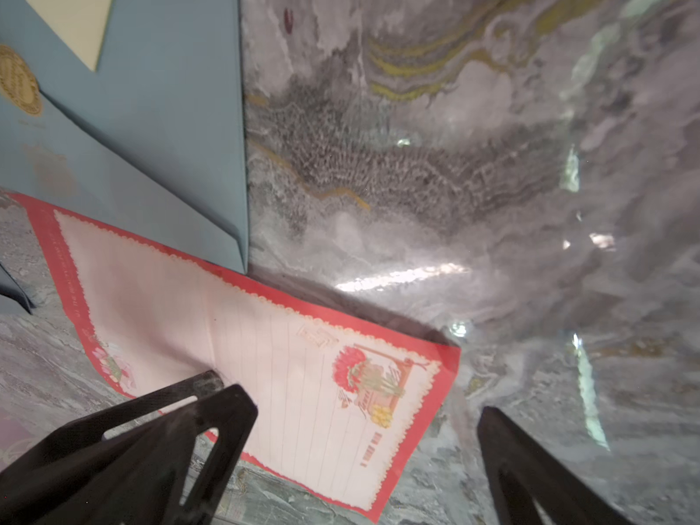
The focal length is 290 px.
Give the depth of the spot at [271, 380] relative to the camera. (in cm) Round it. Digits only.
17
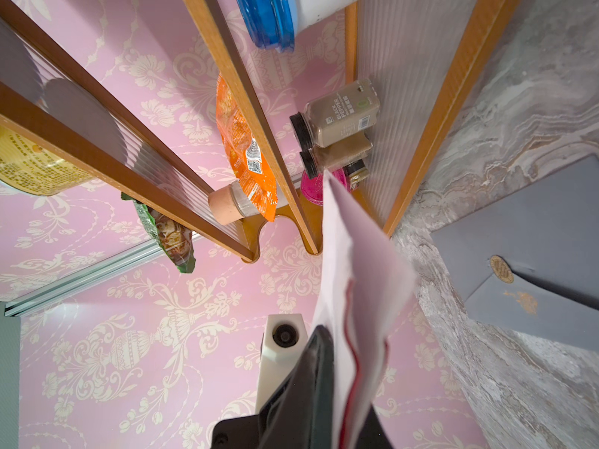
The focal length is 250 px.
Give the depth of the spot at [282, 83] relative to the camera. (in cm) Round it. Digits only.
43
